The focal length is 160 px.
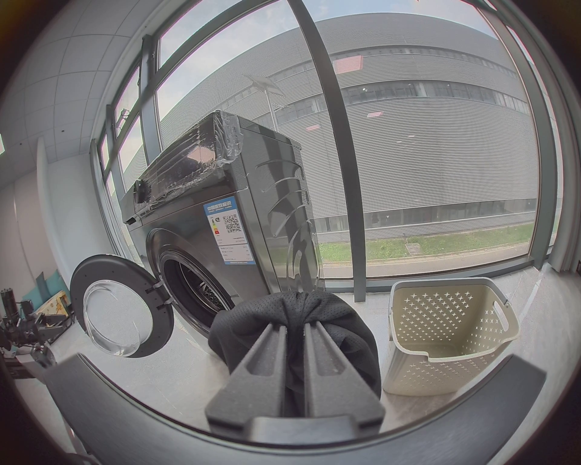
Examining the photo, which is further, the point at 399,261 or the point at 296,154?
the point at 399,261

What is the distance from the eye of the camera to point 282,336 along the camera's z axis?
67mm

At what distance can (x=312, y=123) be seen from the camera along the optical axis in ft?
2.14

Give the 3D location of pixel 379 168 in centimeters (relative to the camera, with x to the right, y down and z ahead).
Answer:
(40.8, -29.2, 63.1)

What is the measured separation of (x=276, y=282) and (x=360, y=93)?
0.81 m

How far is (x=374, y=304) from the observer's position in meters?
0.77

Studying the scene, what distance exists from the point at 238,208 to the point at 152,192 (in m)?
0.24

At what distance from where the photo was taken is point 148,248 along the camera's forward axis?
403 mm

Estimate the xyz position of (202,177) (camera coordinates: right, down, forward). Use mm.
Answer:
(-127, -79, 202)

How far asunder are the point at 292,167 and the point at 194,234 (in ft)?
1.01

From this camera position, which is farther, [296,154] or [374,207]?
[374,207]

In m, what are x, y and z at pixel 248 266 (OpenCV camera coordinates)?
(-0.070, 0.057, 0.250)

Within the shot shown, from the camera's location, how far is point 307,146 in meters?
0.71

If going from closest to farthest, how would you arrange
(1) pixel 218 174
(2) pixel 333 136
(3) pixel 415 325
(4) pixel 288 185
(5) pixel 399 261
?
(1) pixel 218 174, (4) pixel 288 185, (3) pixel 415 325, (2) pixel 333 136, (5) pixel 399 261

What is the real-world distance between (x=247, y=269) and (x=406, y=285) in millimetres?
490

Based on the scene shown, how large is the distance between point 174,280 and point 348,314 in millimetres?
610

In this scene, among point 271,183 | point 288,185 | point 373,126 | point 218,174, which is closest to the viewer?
point 218,174

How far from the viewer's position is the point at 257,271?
248mm

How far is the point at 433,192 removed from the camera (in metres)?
0.58

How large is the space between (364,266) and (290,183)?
0.58 meters

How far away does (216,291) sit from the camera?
325 millimetres

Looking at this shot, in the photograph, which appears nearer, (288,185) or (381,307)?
(288,185)

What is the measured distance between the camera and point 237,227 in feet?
0.74
